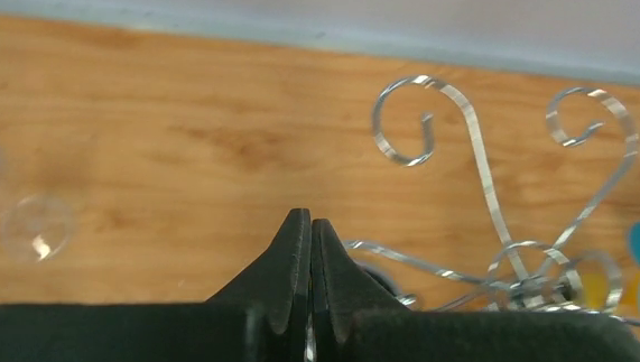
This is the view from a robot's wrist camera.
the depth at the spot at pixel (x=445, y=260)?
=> approximately 23.3 inches
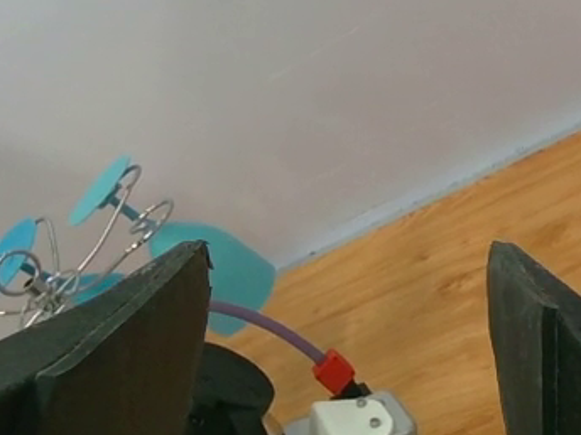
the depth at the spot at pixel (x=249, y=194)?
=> approximately 37.8 inches
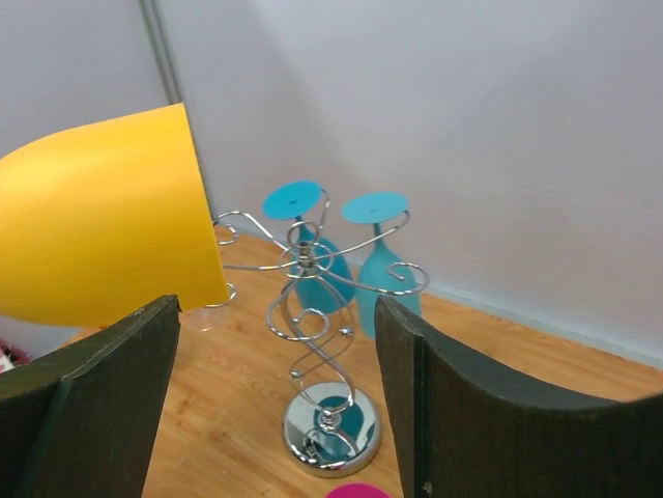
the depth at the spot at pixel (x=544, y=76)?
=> approximately 23.6 inches
